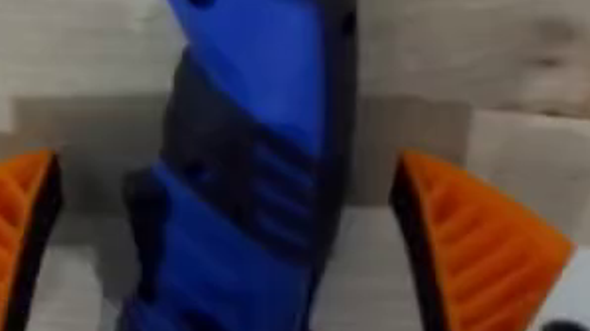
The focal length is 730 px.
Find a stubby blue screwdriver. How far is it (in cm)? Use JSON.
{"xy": [238, 205], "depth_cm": 17.4}
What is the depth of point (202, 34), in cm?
16.2
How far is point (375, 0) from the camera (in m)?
0.19
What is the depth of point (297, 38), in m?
0.16
